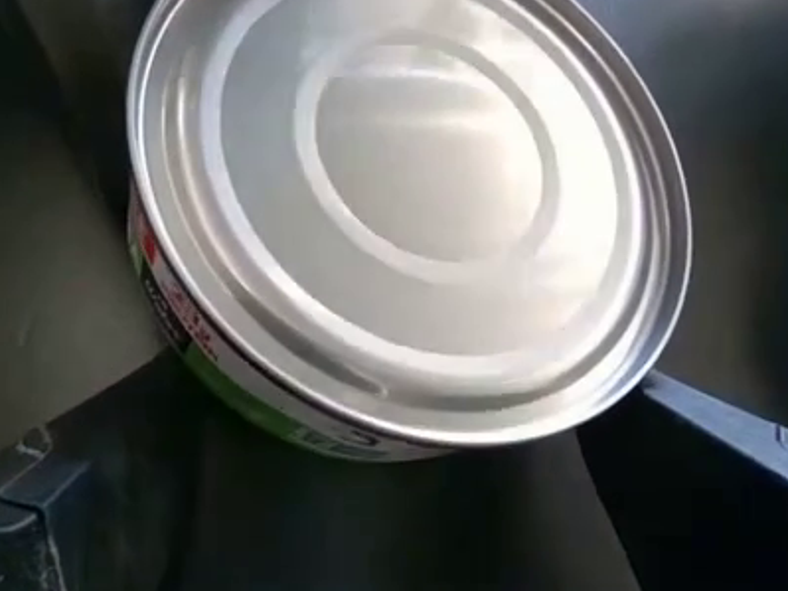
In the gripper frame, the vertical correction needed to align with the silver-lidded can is three centimetres up.
